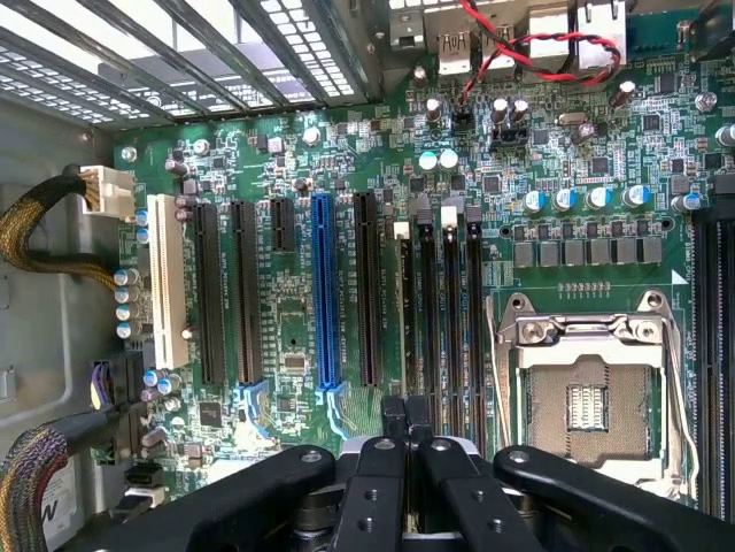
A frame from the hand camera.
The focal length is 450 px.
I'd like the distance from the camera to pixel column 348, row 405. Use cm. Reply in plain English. From where the picture was taken, pixel column 348, row 405 is about 21.9 centimeters away.
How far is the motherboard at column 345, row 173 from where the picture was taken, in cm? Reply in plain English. Along the camera's viewing axis, the motherboard at column 345, row 173 is 21.5 centimeters out.
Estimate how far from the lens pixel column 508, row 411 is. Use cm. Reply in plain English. In camera coordinates, pixel column 508, row 411 has a depth of 20.3 centimeters.
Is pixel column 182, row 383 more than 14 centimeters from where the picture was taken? Yes
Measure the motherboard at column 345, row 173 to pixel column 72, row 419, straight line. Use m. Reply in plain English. Measured in 3D, the distance from the motherboard at column 345, row 173 to pixel column 72, row 419 is 0.154 meters.
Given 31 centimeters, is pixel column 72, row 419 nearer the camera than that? Yes
